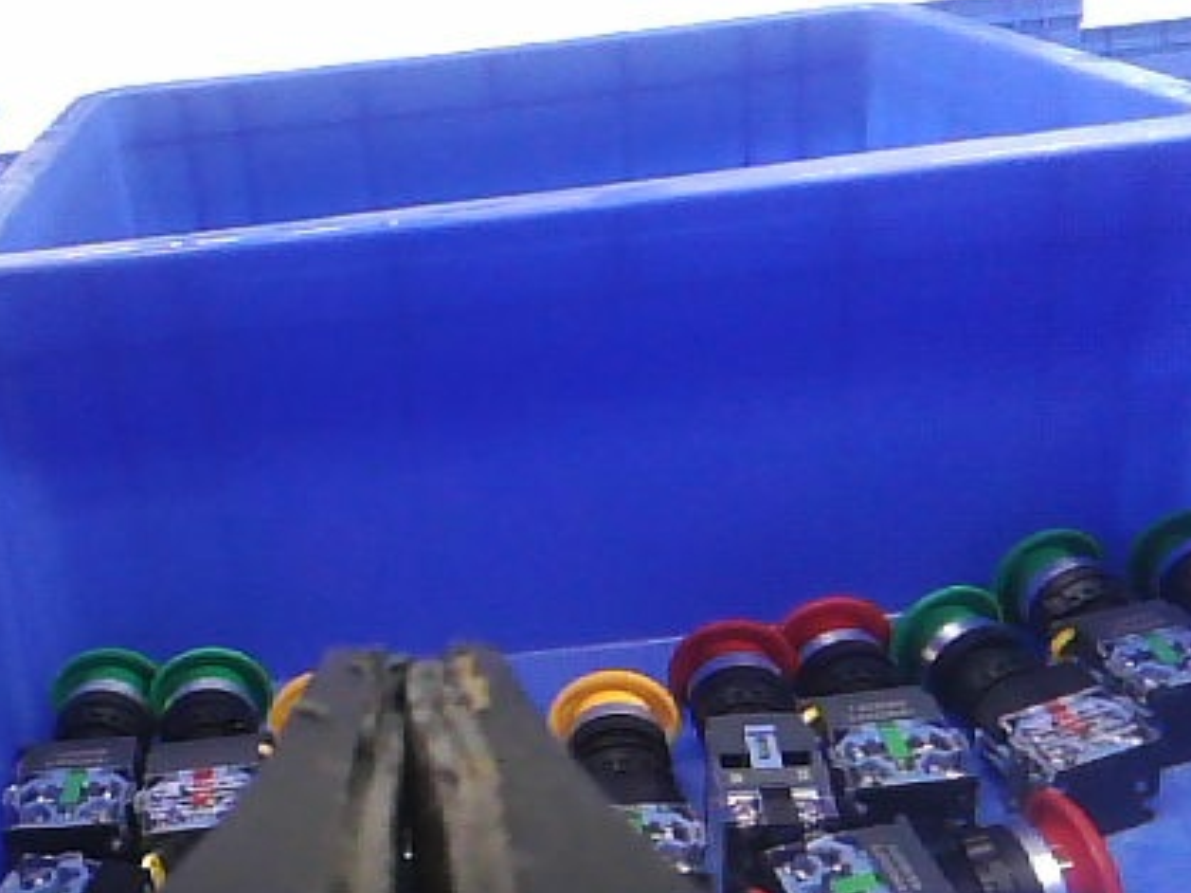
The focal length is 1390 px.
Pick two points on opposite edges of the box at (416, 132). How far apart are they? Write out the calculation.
True size ~ 42.2 cm
Edge pixels: (4, 179), (1092, 57)
Apparent size = sqrt((1092 - 4)**2 + (179 - 57)**2) = 1095 px
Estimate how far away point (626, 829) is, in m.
0.085
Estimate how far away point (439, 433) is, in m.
0.443
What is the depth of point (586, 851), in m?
0.081
